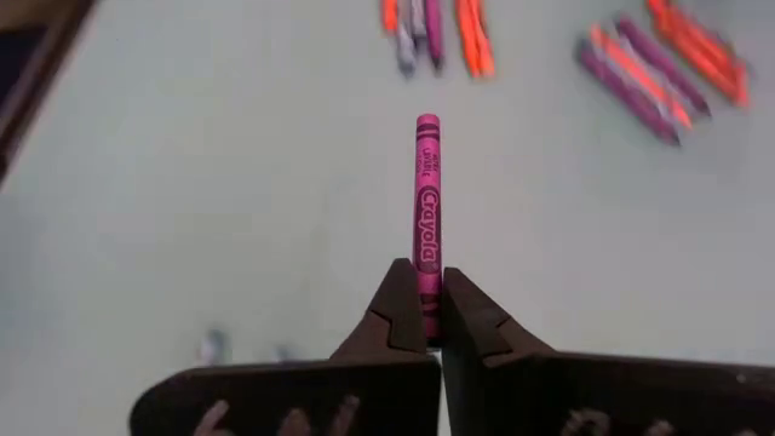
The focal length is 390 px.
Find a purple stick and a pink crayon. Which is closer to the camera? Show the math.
Purple stick: at (642, 107), depth ~ 25.3 cm
Pink crayon: at (426, 254), depth ~ 10.0 cm
Depths: 10.0 < 25.3
Closer to the camera: pink crayon
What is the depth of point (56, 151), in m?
0.206
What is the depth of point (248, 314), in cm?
20.9
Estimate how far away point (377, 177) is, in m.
0.227
